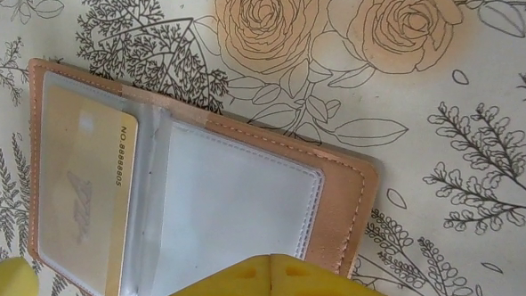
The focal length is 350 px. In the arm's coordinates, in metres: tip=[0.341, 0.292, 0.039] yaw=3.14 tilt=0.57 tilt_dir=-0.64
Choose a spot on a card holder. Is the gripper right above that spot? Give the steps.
Card holder: pixel (214, 191)
Where the gripper would land: (299, 244)
Gap right in the picture: about -0.030 m
Gap up in the picture: about 0.015 m
Picture right, in the arm's axes = (cos(yaw), sin(yaw)) = (cos(3.14), sin(3.14)) = (-1.000, 0.002)
Picture up, in the arm's axes = (-sin(yaw), cos(yaw)) = (-0.002, -1.000)
Move = gap right * picture right + gap up * picture up = -0.030 * (-1.000, 0.002) + 0.015 * (-0.002, -1.000) = (0.030, -0.015) m
Goal = tip + move = (0.341, 0.292) + (0.030, -0.015) = (0.371, 0.277) m
Distance to move = sqrt(0.030^2 + (-0.015)^2) = 0.034 m
Lined up (within 0.02 m)? 0.034 >= 0.02, so no
